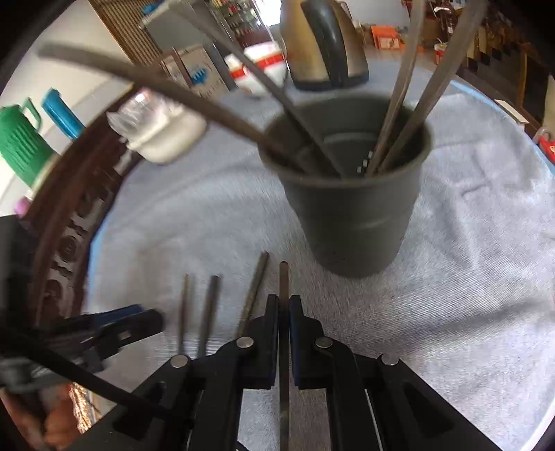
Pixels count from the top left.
[INFO] distance camera to the point at [134, 318]: 4.8 inches
[INFO] range to the point at [266, 251]: 7.1 inches
[INFO] the point at [438, 118] behind the point at [433, 255] (depth): 2.5 inches
[INFO] the point at [207, 269] distance to camera: 7.6 inches
[INFO] the point at [216, 150] z-depth: 12.0 inches
